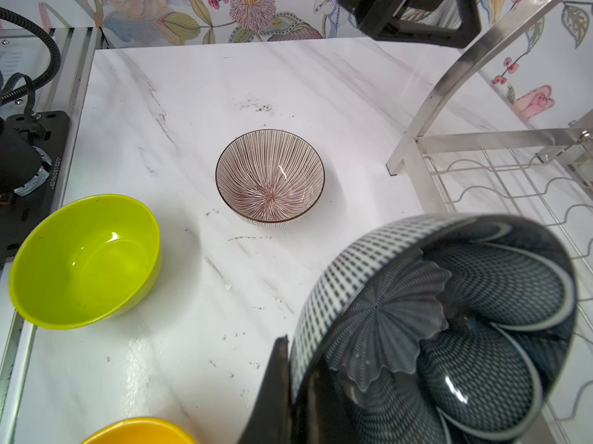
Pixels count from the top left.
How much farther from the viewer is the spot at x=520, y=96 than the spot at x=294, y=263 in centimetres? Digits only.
19.2
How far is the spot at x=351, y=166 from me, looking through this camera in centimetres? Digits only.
35.1
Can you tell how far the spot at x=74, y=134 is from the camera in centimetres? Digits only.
32.7
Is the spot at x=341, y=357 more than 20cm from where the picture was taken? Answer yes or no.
No
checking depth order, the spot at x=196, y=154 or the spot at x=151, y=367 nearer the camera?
spot at x=151, y=367
